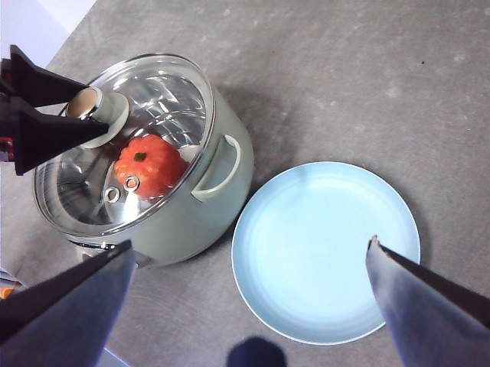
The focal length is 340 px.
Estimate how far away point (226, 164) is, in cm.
36.1
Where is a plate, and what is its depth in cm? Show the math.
Pixel: (326, 252)
Edges: (276, 331), (369, 171)
Span in the image = sqrt((369 - 276)^2 + (331 - 171)^2) = 185 px
Physical span: about 19.8 cm
Distance = focal length * physical span / span in the image = 340 * 19.8 / 185 = 36.4 cm
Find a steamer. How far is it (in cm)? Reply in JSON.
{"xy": [206, 222], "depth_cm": 38.0}
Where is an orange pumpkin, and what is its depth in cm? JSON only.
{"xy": [149, 164], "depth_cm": 40.0}
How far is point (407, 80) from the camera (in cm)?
44.4
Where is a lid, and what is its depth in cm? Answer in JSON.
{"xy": [164, 91], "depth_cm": 45.4}
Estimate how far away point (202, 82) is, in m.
0.39
